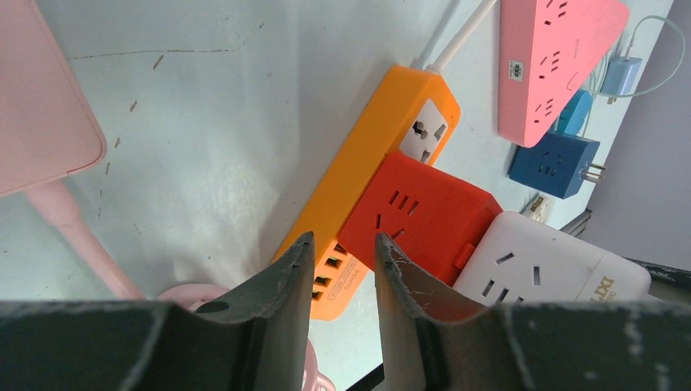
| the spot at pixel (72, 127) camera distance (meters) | 0.100 |
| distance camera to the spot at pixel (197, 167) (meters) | 0.159 |
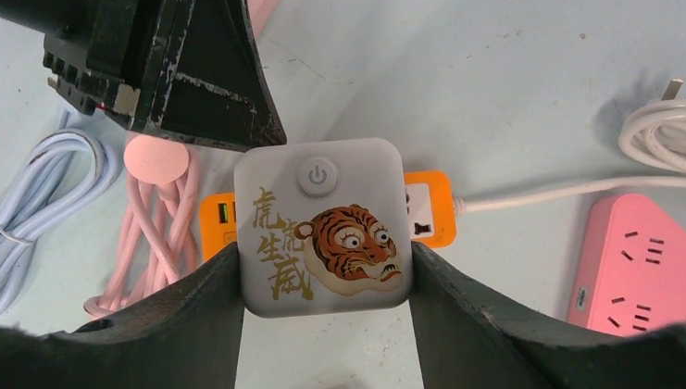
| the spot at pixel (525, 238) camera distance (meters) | 0.283 |
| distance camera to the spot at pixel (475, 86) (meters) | 0.292 |
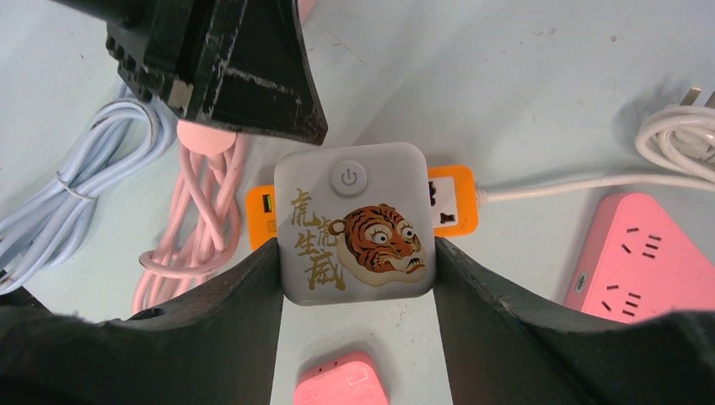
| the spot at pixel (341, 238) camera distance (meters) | 0.124 |
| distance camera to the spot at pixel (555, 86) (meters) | 0.276 |
